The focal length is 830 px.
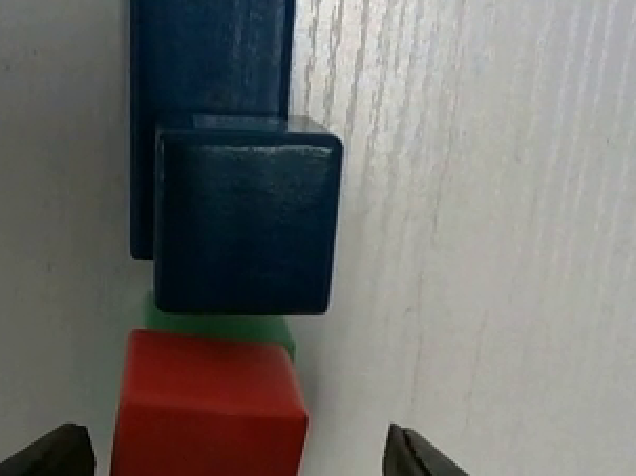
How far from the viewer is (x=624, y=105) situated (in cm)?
18.6

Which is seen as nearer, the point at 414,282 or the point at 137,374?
the point at 137,374

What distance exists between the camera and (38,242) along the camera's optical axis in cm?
17.2

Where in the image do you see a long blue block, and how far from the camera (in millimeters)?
(210, 7), 154 millimeters

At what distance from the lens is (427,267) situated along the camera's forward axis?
0.616 feet

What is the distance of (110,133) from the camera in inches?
6.64

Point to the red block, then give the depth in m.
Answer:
(210, 449), 0.125 m

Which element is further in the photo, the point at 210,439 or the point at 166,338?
the point at 166,338

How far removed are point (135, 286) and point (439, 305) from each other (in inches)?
2.71

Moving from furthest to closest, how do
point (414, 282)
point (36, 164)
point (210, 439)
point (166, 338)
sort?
point (414, 282) > point (36, 164) > point (166, 338) > point (210, 439)

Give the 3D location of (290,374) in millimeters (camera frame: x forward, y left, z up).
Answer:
(140, 5, -24)

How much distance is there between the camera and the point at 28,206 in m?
0.169

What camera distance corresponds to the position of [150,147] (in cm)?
15.7

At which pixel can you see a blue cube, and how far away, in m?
[244, 217], 0.133 m

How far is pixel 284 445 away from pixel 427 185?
0.077m

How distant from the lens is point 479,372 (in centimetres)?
19.7

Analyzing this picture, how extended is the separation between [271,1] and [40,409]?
101 mm

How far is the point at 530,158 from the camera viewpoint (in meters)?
0.185

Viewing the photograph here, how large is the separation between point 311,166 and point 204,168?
17 mm

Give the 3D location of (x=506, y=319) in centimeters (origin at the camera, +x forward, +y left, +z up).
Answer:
(19.4, -4.4, -1.9)
